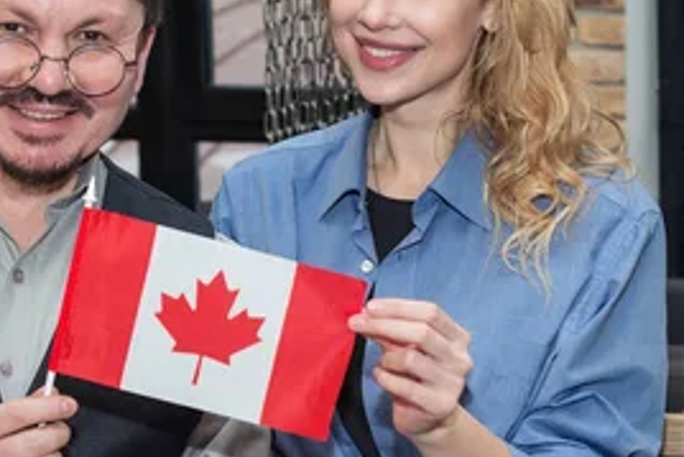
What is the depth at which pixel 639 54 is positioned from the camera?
5152mm

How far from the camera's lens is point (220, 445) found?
210cm

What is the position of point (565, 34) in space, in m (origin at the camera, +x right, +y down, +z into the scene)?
(0.24, -0.21, 2.33)

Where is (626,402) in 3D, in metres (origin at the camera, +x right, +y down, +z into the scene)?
(0.29, 0.18, 2.21)

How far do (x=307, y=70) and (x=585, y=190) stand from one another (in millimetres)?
1834

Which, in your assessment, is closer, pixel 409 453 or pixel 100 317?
pixel 100 317

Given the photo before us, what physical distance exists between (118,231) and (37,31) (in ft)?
0.77

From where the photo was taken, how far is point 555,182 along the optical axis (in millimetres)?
2255

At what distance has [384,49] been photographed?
2280 millimetres

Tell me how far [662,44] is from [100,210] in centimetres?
345

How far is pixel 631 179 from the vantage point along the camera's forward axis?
2307 mm

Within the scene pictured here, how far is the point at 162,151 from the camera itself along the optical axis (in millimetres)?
5620

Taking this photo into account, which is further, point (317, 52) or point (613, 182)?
point (317, 52)

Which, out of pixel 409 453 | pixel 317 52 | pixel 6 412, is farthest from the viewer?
pixel 317 52

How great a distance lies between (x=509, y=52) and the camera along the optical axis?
2308 millimetres

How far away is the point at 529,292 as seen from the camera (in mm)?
2213

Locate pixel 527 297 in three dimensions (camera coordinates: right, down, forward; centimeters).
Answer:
(19, 7, 221)

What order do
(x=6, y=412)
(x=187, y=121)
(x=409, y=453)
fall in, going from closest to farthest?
(x=6, y=412) → (x=409, y=453) → (x=187, y=121)

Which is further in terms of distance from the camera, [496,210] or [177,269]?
[496,210]

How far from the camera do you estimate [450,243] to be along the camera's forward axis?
227 cm

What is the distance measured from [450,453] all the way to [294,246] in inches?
15.8

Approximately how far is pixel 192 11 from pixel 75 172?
3.53 meters

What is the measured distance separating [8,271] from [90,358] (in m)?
0.27
